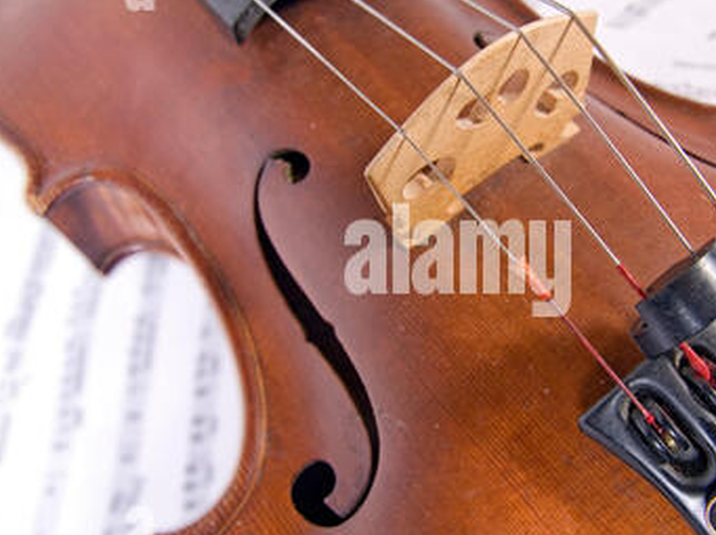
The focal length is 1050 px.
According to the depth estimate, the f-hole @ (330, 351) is 165 millimetres from the camera.
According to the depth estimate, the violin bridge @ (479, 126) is 153 millimetres from the camera.
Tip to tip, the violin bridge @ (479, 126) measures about 42 millimetres.
